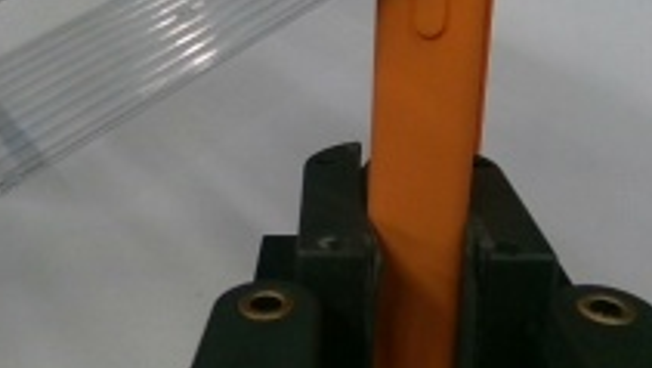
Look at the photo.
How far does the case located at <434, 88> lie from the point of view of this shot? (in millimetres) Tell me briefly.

It's roughly 74 millimetres from the lens.

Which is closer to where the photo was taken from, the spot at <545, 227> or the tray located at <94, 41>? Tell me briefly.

The spot at <545, 227> is closer to the camera.

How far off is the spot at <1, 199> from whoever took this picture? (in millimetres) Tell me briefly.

Depth: 264 millimetres.

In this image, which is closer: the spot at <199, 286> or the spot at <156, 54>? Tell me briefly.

Closer: the spot at <199, 286>

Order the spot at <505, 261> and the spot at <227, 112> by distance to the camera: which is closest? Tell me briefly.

the spot at <505, 261>

